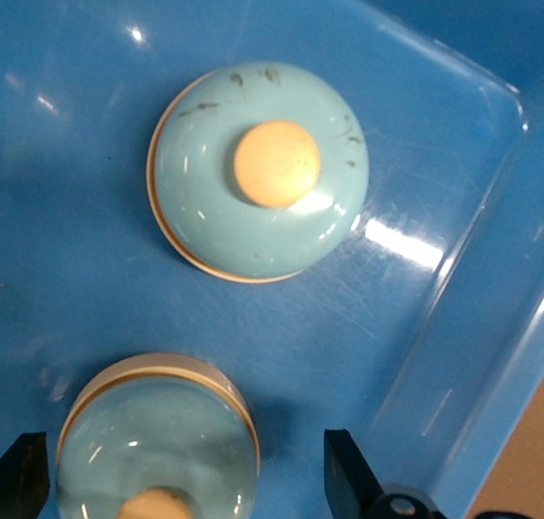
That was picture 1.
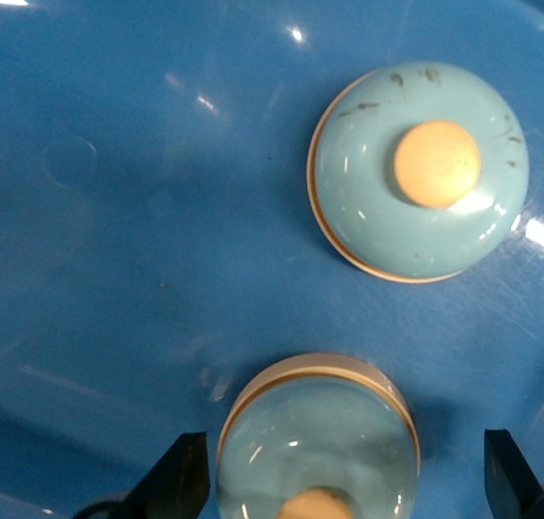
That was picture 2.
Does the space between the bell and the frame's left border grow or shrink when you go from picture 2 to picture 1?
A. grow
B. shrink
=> B
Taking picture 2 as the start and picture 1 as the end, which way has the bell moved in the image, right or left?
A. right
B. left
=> B
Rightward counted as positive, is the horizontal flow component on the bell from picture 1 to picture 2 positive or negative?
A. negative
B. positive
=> B
